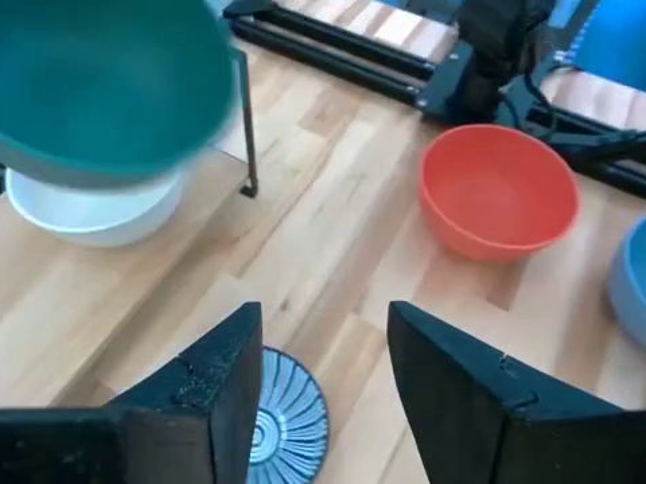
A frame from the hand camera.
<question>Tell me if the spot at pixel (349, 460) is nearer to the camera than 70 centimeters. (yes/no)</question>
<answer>Yes</answer>
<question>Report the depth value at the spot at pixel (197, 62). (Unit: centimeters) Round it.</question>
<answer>26 centimeters</answer>
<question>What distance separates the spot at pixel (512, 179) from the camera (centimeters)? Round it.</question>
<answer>48 centimeters</answer>
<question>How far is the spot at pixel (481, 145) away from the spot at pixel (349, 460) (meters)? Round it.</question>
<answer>0.34 meters</answer>
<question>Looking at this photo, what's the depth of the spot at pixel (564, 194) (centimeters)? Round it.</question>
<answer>44 centimeters</answer>
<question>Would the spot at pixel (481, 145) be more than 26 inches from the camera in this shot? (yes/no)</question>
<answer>No</answer>
